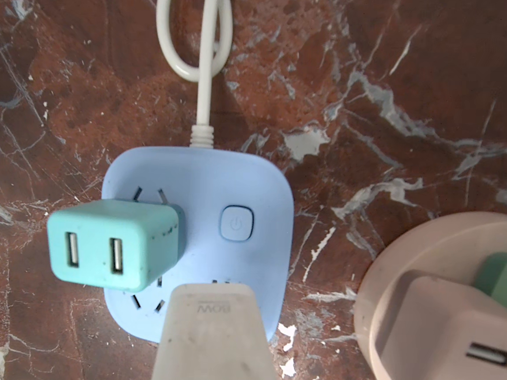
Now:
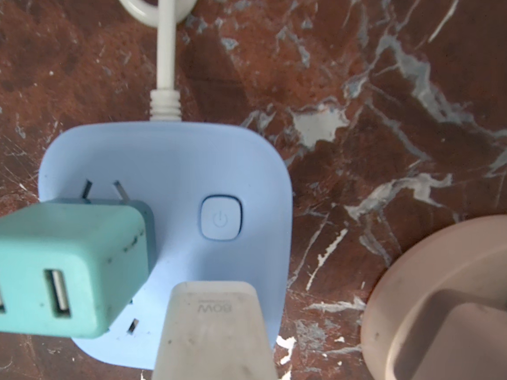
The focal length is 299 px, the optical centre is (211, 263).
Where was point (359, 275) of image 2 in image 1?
[348, 268]
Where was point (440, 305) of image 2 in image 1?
[405, 282]
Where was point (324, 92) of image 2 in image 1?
[308, 117]
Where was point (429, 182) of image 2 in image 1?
[403, 185]
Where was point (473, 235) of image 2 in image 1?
[440, 227]
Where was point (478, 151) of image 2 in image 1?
[443, 158]
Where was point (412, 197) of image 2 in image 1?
[389, 199]
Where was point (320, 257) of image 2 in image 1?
[313, 252]
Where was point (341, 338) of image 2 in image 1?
[337, 326]
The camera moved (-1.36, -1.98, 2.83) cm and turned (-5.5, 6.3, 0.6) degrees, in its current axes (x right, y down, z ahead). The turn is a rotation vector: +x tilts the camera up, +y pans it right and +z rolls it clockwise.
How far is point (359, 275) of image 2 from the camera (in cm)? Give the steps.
In image 1: (348, 268)
Lens distortion: small
Without the rotation = (348, 268) rotated by (5.5, -6.3, -0.6) degrees = (310, 238)
Parallax in x = 310 - 359 = -49 px
Pixels from centre = 310 - 211 = 99 px
Depth = (focal length × move right - pixels from centre × move ahead) / parallax = (299 × (-1.36) - 99 × 2.83) / (-49) = (-406.64 - 280.17) / (-49) = -686.81 / (-49) = 14.0 cm
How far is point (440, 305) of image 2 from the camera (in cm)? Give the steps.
In image 1: (405, 282)
Lens distortion: small
Without the rotation = (405, 282) rotated by (5.5, -6.3, -0.6) degrees = (361, 251)
Parallax in x = 361 - 440 = -79 px
Pixels from centre = 361 - 211 = 150 px
Depth = (focal length × move right - pixels from centre × move ahead) / parallax = (299 × (-1.36) - 150 × 2.83) / (-79) = (-406.64 - 424.5) / (-79) = -831.14 / (-79) = 10.5 cm
